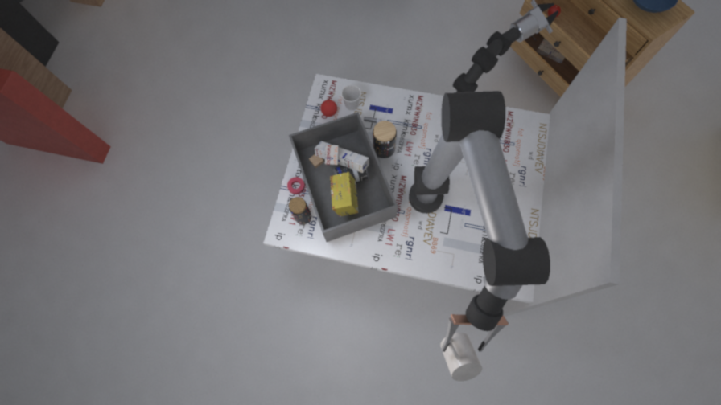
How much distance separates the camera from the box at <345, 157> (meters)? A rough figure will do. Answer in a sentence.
It's 1.5 m away.
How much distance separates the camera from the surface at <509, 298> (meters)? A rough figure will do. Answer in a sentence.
It's 0.8 m away.
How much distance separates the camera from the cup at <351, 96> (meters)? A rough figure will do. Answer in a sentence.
It's 1.6 m away.
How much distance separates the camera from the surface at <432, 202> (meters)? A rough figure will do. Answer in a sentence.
It's 1.5 m away.
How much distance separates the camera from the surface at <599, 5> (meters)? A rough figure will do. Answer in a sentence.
It's 1.9 m away.
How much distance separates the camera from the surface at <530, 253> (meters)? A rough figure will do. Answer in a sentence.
It's 0.8 m away.
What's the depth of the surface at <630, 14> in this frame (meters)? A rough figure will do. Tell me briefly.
1.8 m or so.
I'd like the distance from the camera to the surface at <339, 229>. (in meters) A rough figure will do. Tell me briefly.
1.4 m or so.
